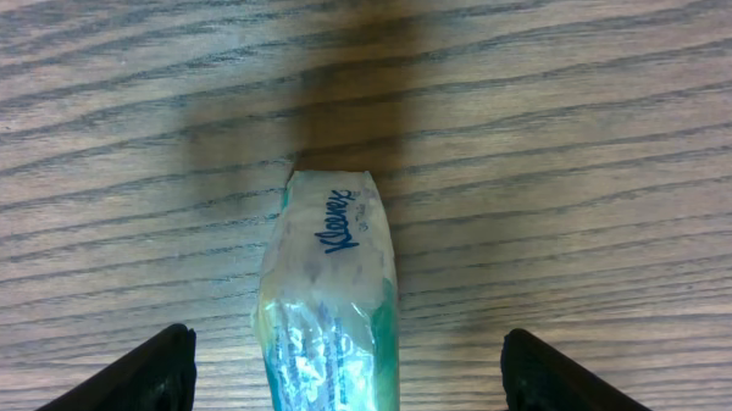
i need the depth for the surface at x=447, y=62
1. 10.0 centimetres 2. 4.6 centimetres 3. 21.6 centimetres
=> 1.
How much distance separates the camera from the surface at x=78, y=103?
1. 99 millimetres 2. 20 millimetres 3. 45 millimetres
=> 1.
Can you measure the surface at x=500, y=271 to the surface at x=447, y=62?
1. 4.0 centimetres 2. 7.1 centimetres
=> 2.
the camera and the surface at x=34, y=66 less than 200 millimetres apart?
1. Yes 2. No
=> 1.
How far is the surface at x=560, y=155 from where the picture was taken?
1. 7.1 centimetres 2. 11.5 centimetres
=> 2.
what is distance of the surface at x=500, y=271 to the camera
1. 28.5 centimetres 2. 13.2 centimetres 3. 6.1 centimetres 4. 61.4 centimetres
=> 2.
